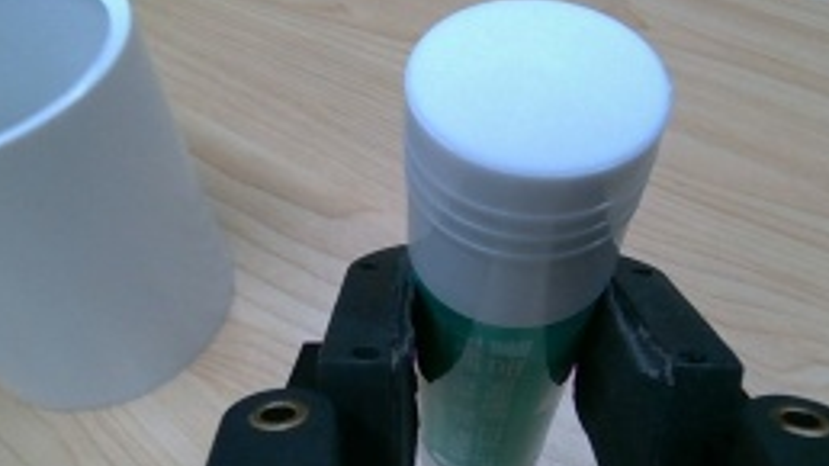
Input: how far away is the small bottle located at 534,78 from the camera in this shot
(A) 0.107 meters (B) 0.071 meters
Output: (B)
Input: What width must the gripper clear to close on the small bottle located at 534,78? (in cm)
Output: 2.4 centimeters.
